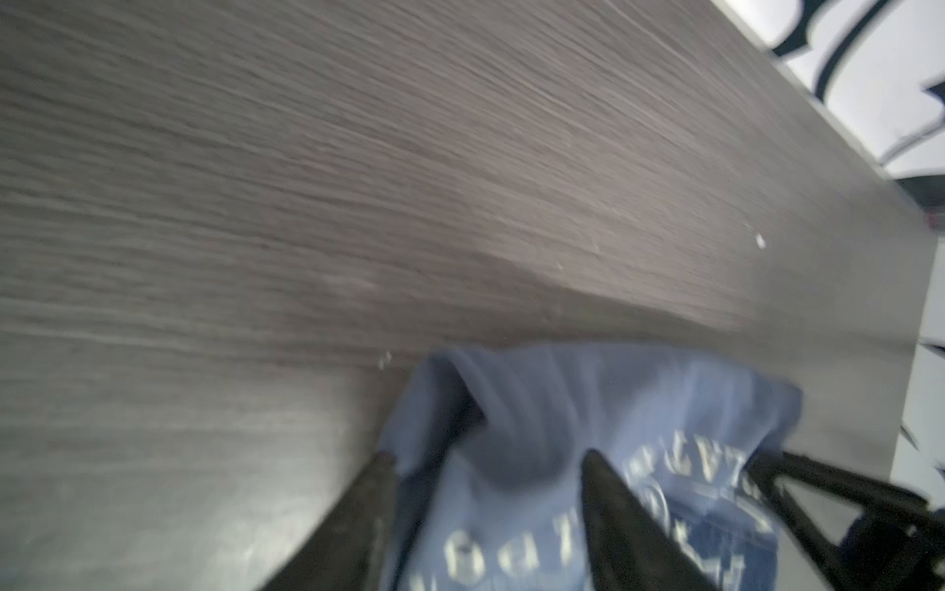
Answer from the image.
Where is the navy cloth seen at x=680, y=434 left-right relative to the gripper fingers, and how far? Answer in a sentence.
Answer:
The lateral move that lines the hand up with the navy cloth is 10.3cm to the right.
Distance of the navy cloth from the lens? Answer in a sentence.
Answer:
The z-distance from the camera to the navy cloth is 16.9cm.
